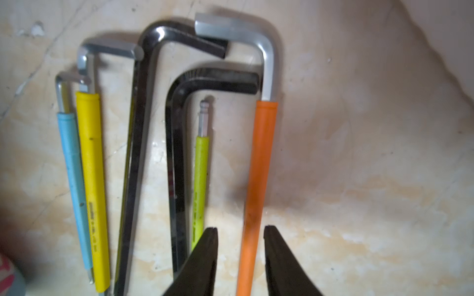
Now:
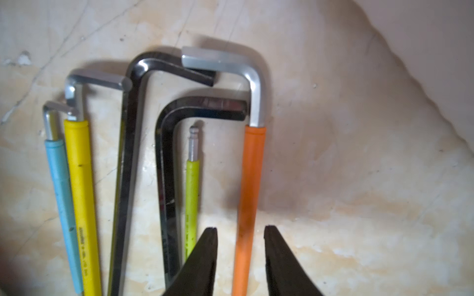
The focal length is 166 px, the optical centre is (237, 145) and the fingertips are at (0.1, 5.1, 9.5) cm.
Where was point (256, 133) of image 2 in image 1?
[268, 107]
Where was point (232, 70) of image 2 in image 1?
[245, 40]
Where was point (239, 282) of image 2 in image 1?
[246, 266]
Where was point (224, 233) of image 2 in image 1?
[231, 215]
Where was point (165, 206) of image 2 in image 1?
[174, 183]
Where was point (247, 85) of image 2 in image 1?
[259, 58]
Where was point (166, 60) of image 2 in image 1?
[178, 28]
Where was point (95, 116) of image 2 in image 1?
[106, 89]
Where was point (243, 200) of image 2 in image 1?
[252, 180]
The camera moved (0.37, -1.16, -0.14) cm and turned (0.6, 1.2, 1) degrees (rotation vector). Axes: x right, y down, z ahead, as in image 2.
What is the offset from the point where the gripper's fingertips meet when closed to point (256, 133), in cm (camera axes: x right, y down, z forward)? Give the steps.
Same point in image 1: (268, 107)
Lens distortion: small, but non-square pixels can throw off triangulation
Depth by eye ≈ 8.9 cm
Right of the camera = (x - centre x) · depth / focal length = (256 - 237) · 8.9 / 166 = 1.0 cm
Down from the camera = (y - centre y) · depth / focal length = (133 - 145) · 8.9 / 166 = -0.6 cm
Offset = (right, down, depth) - fingertips = (1.0, -0.6, 8.9) - (0.1, 5.1, 9.5) = (0.9, -5.7, -0.6) cm
Between the fingers? no
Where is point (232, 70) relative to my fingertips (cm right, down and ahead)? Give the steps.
Same point in image 1: (245, 40)
Lens distortion: small
With the camera's turn undone = (245, 40) rotated by (-0.6, -1.2, -1) degrees = (240, 42)
Shift in y = 42 - 70 = -28 px
Pixels from centre = 42 - 145 = -103 px
Depth = (focal length · move down - pixels from centre · move ahead) / shift = (166 · (-1.16) - (-103) · (-0.14)) / (-28) = (-192.56 - 14.42) / (-28) = -206.98 / (-28) = 7.4 cm
Right of the camera ≈ -0.3 cm
Down from the camera ≈ -3.1 cm
Offset = (right, down, depth) - fingertips = (-0.3, -3.1, 7.4) - (0.1, 5.1, 9.5) = (-0.4, -8.2, -2.1) cm
Between the fingers? no
